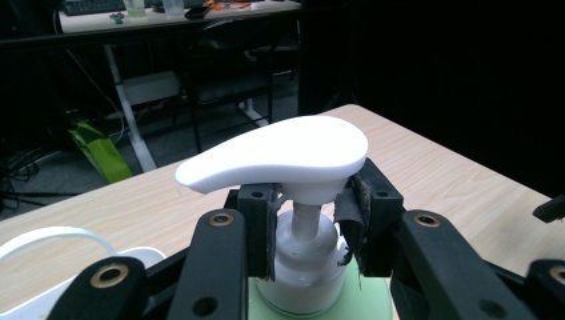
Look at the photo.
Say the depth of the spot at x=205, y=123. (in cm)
190.3
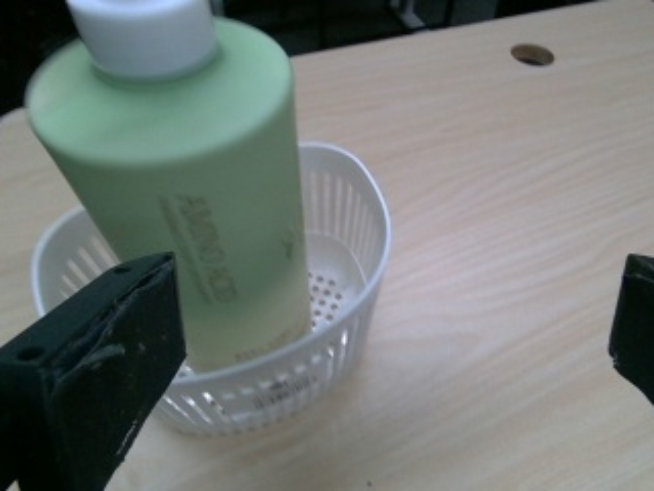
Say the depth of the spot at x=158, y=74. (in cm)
12.6
